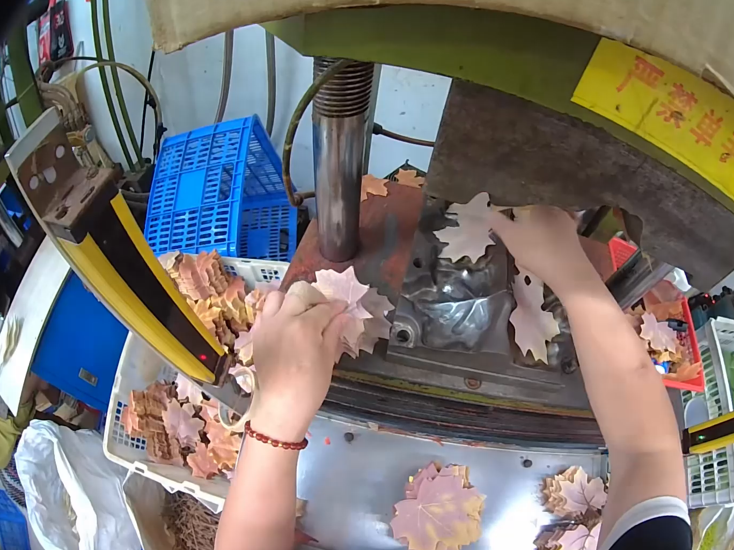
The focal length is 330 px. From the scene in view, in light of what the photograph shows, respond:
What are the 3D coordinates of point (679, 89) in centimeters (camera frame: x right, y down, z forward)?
(9.6, -6.7, 5.8)

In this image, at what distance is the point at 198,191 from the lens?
2.339ft

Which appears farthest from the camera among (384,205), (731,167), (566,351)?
(384,205)

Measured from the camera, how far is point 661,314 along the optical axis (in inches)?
17.19

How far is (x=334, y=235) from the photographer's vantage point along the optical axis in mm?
382

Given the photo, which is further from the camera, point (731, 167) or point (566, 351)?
point (566, 351)

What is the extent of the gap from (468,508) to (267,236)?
116.9 centimetres

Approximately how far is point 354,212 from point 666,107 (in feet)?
1.048

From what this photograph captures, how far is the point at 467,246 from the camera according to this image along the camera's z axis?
1.183 feet

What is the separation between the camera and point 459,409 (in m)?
0.362

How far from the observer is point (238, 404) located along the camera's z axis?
345 millimetres

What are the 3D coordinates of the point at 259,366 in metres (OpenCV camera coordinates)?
(-0.096, 0.077, 0.271)

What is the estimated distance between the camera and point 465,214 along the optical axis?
0.387 m

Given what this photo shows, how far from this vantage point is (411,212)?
0.459 m

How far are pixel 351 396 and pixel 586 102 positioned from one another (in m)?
0.371

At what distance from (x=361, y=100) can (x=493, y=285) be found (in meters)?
0.218

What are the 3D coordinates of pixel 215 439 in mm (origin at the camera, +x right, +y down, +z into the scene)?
(-285, 277, 489)

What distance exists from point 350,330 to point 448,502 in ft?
0.703

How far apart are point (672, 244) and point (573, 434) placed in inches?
13.69

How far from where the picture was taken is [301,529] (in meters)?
0.318

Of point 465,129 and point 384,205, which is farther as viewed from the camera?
point 384,205

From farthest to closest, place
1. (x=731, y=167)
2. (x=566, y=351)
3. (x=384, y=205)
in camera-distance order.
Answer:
1. (x=384, y=205)
2. (x=566, y=351)
3. (x=731, y=167)
